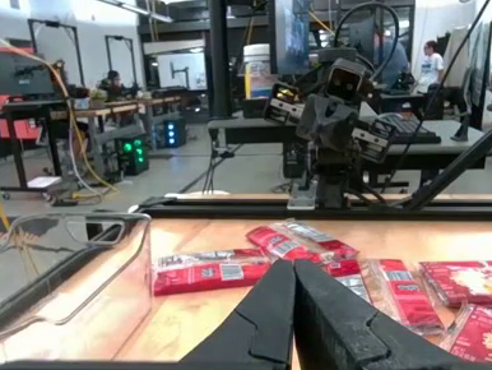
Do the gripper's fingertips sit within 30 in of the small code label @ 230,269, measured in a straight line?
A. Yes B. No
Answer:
A
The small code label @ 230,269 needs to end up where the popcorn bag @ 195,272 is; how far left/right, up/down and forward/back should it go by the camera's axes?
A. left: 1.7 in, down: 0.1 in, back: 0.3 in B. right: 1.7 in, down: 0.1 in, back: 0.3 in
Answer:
A
